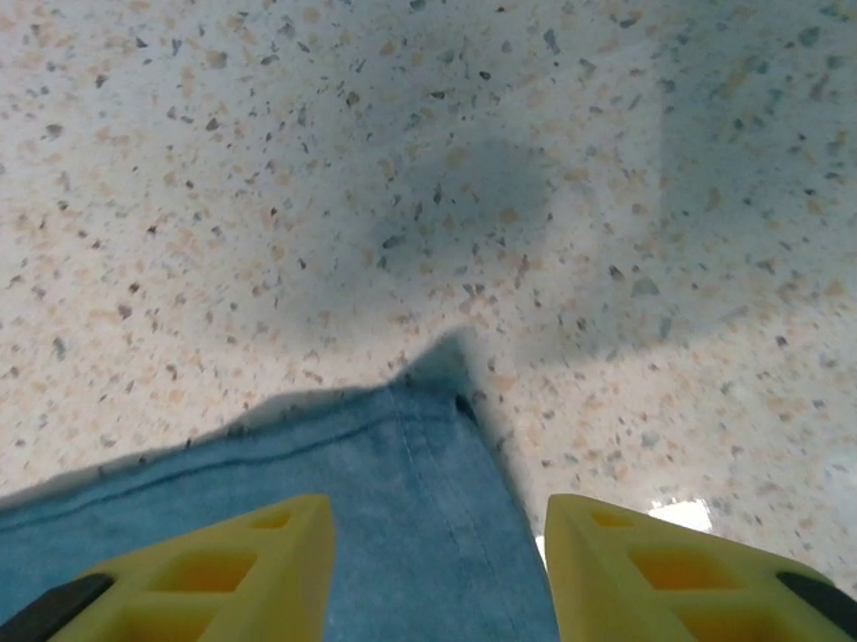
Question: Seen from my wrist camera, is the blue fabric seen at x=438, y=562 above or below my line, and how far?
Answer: 38 mm down.

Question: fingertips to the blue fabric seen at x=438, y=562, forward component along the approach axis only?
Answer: About 23 mm.

